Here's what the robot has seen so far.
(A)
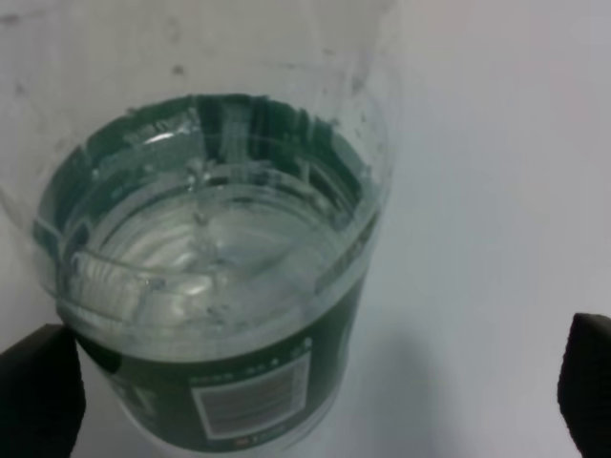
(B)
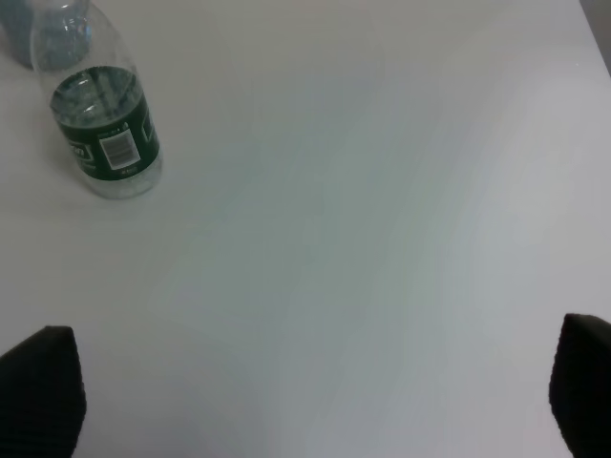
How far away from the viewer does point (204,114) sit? 0.456 m
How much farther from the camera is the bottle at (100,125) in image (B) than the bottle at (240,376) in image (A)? 0.251 m
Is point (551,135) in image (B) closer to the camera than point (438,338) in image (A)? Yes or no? No
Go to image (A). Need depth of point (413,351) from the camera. 0.162 m
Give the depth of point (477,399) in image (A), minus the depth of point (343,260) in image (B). -0.222 m
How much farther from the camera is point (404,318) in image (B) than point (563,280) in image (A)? 0.178 m
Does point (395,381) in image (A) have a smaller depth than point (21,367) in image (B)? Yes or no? No
